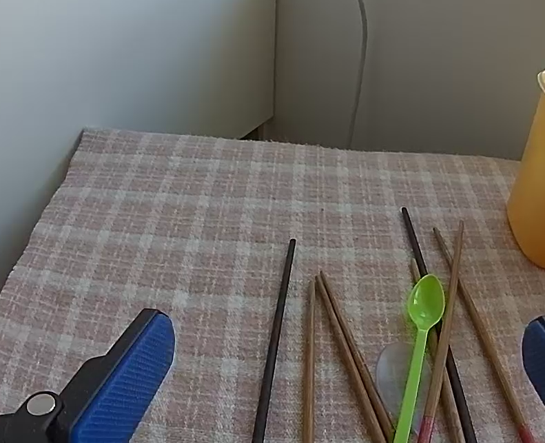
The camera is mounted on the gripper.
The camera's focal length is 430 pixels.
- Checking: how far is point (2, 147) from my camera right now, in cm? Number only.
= 34
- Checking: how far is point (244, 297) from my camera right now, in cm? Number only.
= 28
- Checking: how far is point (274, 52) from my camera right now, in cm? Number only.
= 54
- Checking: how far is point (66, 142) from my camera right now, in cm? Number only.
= 40
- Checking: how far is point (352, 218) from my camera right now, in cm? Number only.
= 33
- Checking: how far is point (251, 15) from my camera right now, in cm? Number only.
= 53
